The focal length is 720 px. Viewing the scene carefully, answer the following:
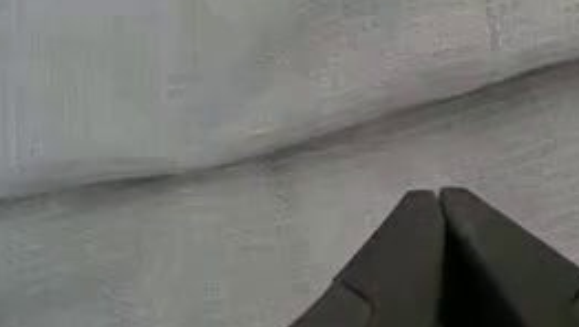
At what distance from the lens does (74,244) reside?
0.20 meters

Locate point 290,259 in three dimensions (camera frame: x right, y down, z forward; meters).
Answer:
(0.001, 0.026, 0.203)

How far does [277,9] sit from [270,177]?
4.8 cm

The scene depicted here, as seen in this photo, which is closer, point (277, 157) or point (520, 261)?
point (520, 261)

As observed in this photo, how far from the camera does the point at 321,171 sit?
0.21m

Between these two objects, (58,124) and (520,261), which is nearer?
(520,261)

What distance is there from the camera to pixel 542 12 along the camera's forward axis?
0.18 m

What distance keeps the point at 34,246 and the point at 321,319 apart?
0.502 ft

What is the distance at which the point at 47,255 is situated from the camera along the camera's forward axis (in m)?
0.20

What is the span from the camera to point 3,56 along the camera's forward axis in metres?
0.20

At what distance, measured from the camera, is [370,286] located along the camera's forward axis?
73 mm

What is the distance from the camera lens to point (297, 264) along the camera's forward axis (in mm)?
202

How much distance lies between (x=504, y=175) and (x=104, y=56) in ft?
0.39

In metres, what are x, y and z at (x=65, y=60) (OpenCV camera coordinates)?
(-0.060, -0.028, 0.196)

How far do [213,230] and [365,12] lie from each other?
0.242 feet

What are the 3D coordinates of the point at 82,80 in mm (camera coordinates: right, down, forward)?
(-55, -22, 195)

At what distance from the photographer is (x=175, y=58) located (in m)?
0.20

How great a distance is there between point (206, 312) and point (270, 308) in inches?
0.68

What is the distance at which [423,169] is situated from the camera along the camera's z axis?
8.22 inches

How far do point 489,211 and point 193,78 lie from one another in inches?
4.61

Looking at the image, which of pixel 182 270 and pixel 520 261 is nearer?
pixel 520 261
